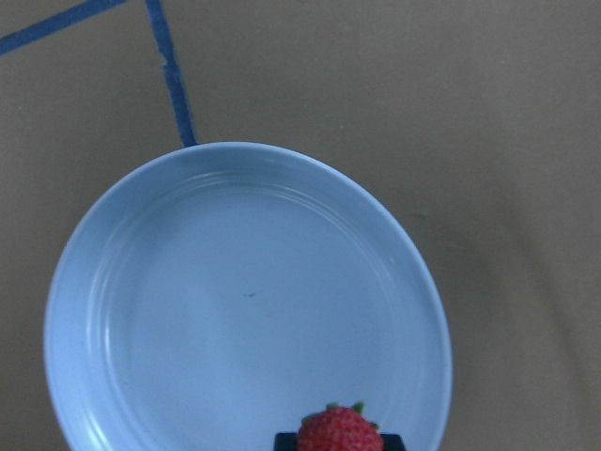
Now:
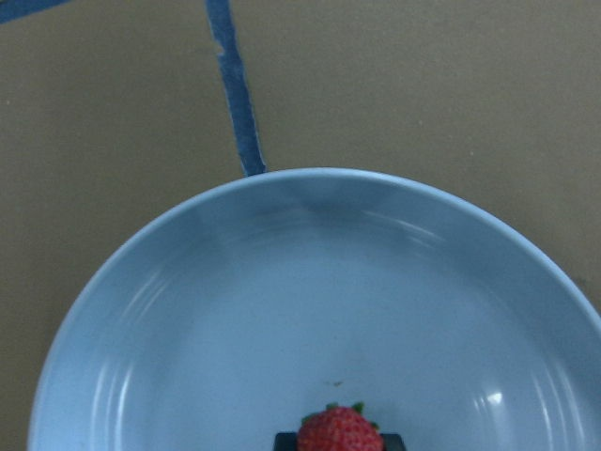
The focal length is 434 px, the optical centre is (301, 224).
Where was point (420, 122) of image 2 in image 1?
[304, 105]
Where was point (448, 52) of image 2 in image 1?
[322, 52]
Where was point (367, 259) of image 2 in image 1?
[268, 206]
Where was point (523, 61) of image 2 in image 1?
[376, 55]
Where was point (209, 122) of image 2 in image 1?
[158, 114]
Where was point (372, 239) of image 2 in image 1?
[269, 191]
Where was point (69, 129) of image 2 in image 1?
[62, 125]
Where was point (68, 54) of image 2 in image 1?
[58, 71]
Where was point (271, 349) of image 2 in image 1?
[206, 273]
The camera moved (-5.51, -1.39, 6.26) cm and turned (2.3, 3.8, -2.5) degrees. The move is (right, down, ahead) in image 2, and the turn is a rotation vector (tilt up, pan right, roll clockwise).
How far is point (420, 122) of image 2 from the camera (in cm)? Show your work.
Same point in image 1: (304, 105)
Lens distortion: small
Without the rotation = (304, 105) rotated by (-2.3, -3.8, 2.5) degrees = (280, 123)
Parallax in x = 280 - 420 = -140 px
Pixels from centre = 280 - 301 = -21 px
Depth = (focal length * move right - pixels from centre * move ahead) / parallax = (434 * (-5.51) - (-21) * 6.26) / (-140) = (-2391.34 - (-131.46)) / (-140) = -2259.88 / (-140) = 16.1 cm
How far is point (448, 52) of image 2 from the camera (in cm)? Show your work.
Same point in image 1: (322, 52)
Lens distortion: small
Without the rotation = (322, 52) rotated by (-2.3, -3.8, 2.5) degrees = (300, 73)
Parallax in x = 300 - 448 = -148 px
Pixels from centre = 300 - 301 = -1 px
Depth = (focal length * move right - pixels from centre * move ahead) / parallax = (434 * (-5.51) - (-1) * 6.26) / (-148) = (-2391.34 - (-6.26)) / (-148) = -2385.08 / (-148) = 16.1 cm
